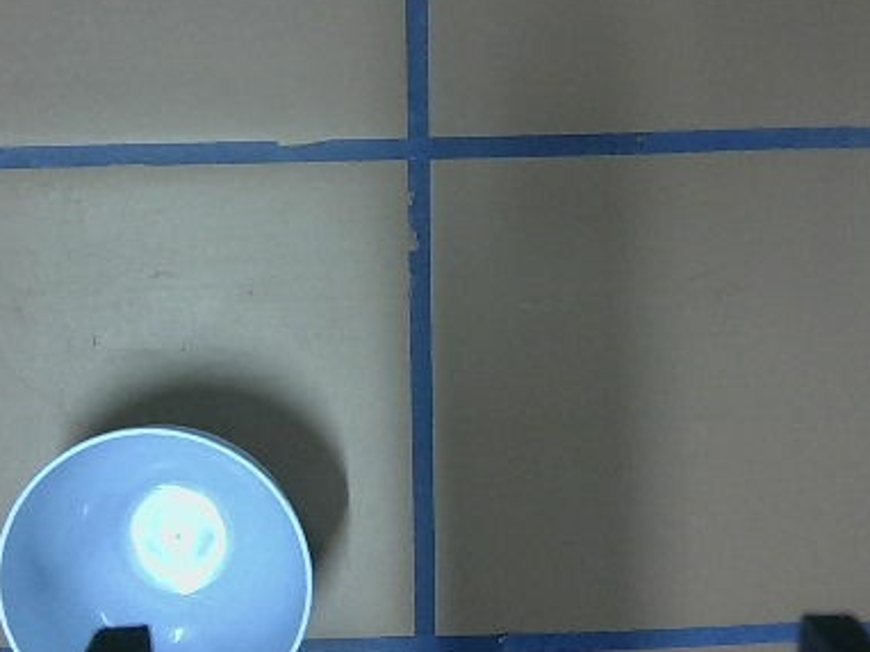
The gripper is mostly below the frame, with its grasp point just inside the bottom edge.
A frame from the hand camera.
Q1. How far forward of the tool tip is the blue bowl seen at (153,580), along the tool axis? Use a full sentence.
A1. Ignoring sideways offset, the blue bowl seen at (153,580) is ahead of the fingertips along the gripper's pointing direction by 32.5 centimetres.

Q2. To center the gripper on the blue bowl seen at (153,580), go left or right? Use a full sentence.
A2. To grasp the blue bowl seen at (153,580), the jaws have to slide left.

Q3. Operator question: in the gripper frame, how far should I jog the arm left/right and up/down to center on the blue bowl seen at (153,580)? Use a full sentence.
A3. The in-plane displacement from the gripper axis to the blue bowl seen at (153,580) amounts to 12.2 centimetres to the left and 12.7 centimetres down.

